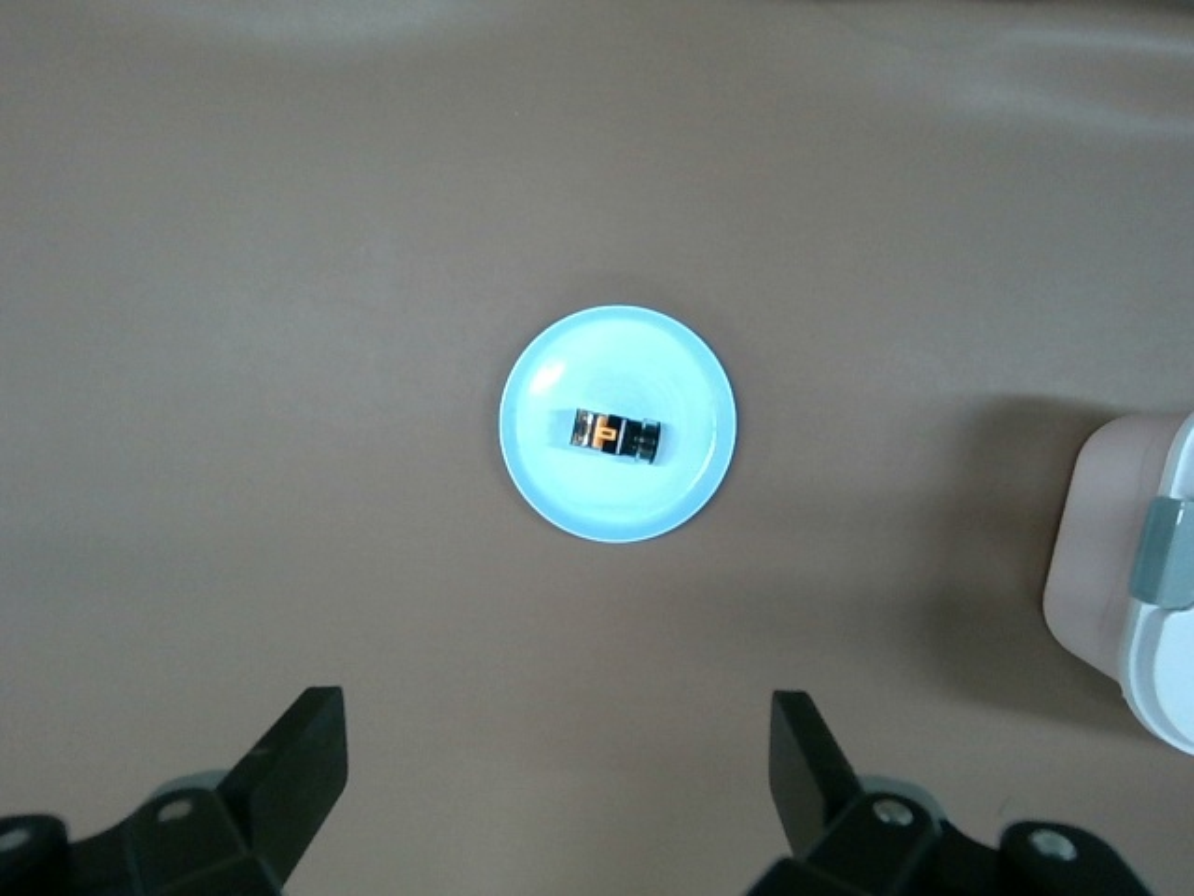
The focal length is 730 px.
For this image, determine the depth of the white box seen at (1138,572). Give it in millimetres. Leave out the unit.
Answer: 438
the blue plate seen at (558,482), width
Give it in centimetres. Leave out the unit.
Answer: 18.6
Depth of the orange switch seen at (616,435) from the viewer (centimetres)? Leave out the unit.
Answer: 54.8
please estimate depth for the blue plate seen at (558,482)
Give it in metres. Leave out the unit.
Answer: 0.584
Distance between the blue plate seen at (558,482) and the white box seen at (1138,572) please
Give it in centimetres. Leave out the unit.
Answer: 39.5
